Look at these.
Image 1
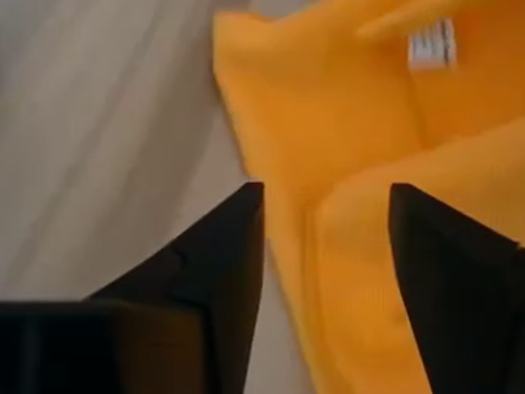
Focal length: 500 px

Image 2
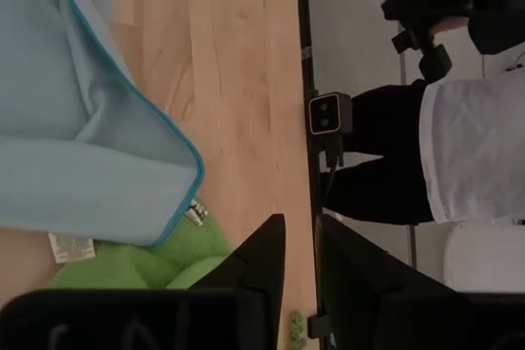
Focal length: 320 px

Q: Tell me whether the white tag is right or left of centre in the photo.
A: left
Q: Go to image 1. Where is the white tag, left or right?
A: right
